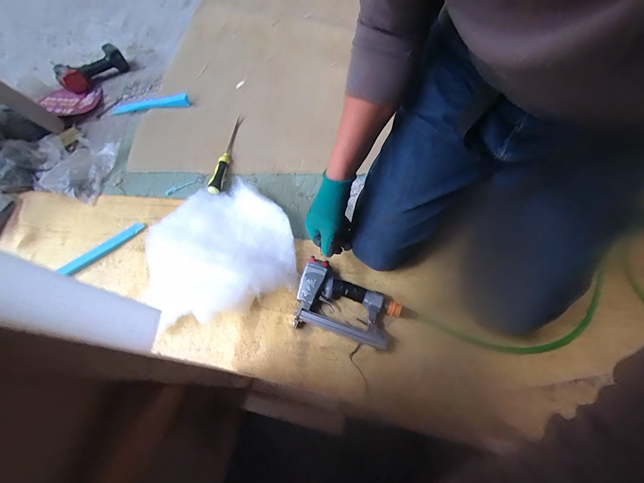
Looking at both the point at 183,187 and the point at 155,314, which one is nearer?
the point at 155,314

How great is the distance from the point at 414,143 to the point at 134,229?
628mm

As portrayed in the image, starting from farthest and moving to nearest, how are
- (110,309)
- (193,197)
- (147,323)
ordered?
(193,197) > (147,323) > (110,309)

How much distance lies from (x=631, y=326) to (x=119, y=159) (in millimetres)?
1203

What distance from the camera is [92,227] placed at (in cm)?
67.5

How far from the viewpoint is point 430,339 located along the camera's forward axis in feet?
1.829

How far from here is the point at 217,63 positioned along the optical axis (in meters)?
0.887

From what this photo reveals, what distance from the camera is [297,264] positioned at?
0.631 metres

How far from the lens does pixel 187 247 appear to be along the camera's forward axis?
24.31 inches

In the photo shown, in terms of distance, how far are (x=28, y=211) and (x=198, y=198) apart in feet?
1.343

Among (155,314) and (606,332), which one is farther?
(606,332)

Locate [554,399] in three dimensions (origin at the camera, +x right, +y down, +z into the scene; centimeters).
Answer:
(40.8, 27.7, 51.0)

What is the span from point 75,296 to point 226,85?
0.827 meters

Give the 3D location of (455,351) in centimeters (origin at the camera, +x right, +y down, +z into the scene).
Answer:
(25.0, 20.7, 54.4)

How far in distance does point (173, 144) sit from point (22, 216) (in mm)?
378

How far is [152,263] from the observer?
1.993 ft

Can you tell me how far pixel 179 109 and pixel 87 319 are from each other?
78.8cm

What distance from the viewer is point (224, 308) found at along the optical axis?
569 millimetres

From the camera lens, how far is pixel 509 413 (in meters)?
0.490

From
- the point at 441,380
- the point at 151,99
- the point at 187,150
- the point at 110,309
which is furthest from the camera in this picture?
the point at 151,99

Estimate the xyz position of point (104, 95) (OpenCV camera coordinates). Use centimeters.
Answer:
(-64.1, -42.9, 85.5)

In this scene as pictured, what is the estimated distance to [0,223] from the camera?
2.163 feet

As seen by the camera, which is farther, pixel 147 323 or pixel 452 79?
pixel 452 79
